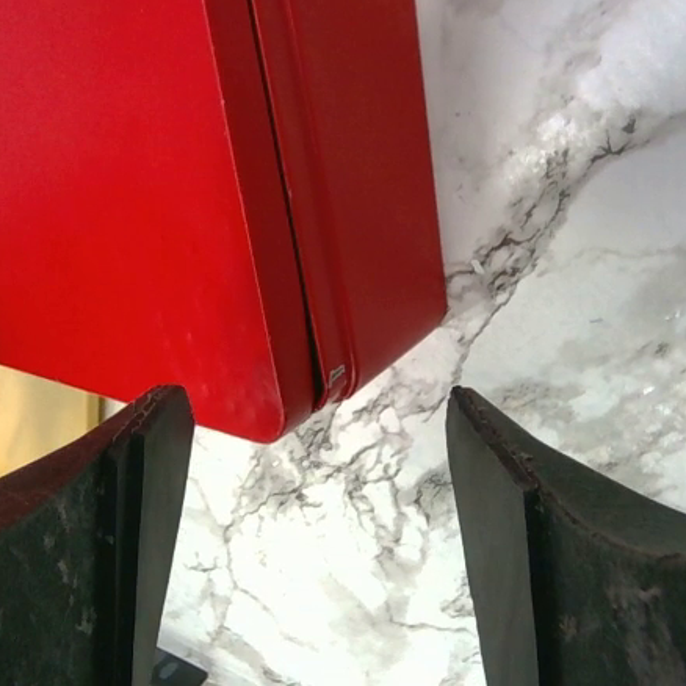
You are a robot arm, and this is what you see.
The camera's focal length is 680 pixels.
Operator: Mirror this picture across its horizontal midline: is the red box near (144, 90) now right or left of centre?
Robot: left
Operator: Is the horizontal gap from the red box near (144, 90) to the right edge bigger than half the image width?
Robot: yes
